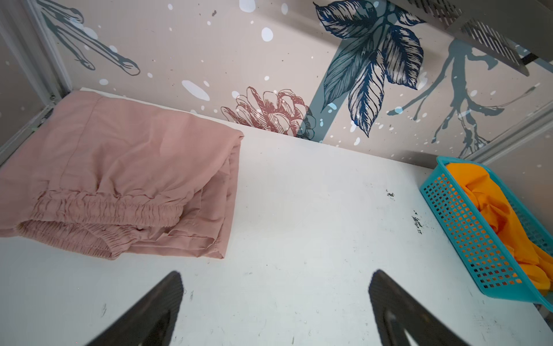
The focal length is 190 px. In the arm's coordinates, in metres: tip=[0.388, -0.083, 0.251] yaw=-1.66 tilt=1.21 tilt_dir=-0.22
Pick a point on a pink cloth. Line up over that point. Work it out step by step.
Pink cloth: at (121, 178)
Going straight down, the gripper lands at: (215, 326)
Error right in the picture ≈ -0.174 m
Error up in the picture ≈ 0.162 m
Picture right, in the arm's axes = (cos(yaw), sin(yaw)) = (cos(-1.66), sin(-1.66)) = (-0.089, -0.996)
Picture up, in the arm's axes = (-sin(yaw), cos(yaw)) = (0.996, -0.089)
Move = error right × picture right + error up × picture up = -0.174 × (-0.089, -0.996) + 0.162 × (0.996, -0.089) = (0.177, 0.159) m
Target = tip + move = (0.388, -0.083) + (0.177, 0.159) = (0.565, 0.076) m
Length of the move = √(0.177² + 0.159²) = 0.238 m
Lined up to begin with (within 0.02 m)? 0.238 ≥ 0.02, so no
